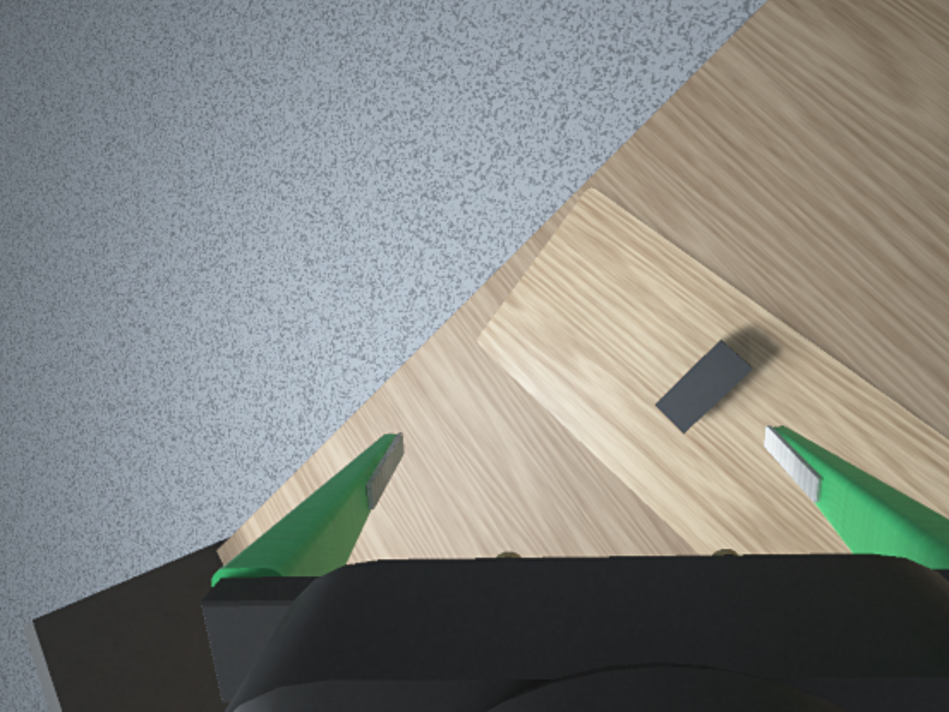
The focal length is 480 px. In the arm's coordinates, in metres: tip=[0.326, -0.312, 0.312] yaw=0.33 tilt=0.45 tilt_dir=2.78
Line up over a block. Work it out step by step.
Block: at (704, 386)
Spot straight below the gripper: (678, 364)
Error right in the image ~ 0.023 m
Error up in the image ~ -0.015 m
Image right, in the arm's axes = (cos(yaw), sin(yaw)) = (cos(0.33), sin(0.33)) = (0.946, 0.324)
Image up, in the arm's axes = (-sin(yaw), cos(yaw)) = (-0.324, 0.946)
Move = error right * image right + error up * image up = 0.023 * (0.946, 0.324) + (-0.015) * (-0.324, 0.946) = (0.027, -0.007) m
Goal = tip + move = (0.326, -0.312) + (0.027, -0.007) = (0.353, -0.319) m
Distance to move = sqrt(0.027**2 + (-0.007)**2) = 0.028 m
Already lined up (within 0.02 m)? 0.028 >= 0.02, so no
